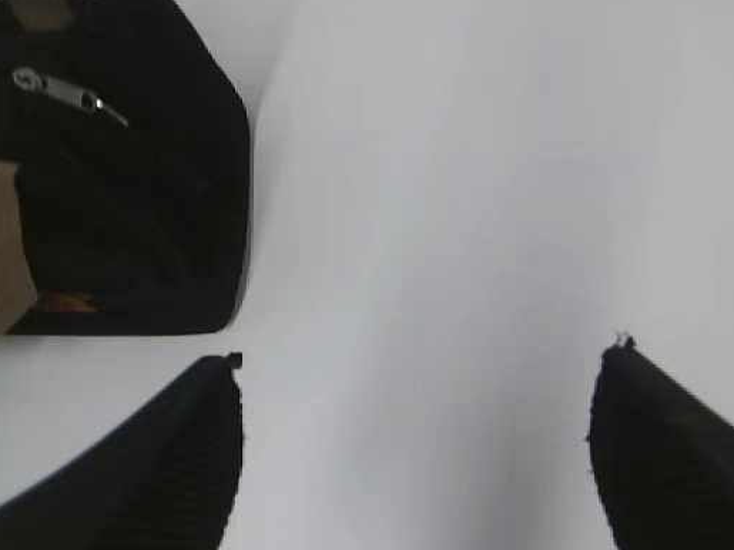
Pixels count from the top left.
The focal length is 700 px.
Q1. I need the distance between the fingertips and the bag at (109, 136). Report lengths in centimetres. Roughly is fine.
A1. 26 centimeters

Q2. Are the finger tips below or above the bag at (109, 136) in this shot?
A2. below

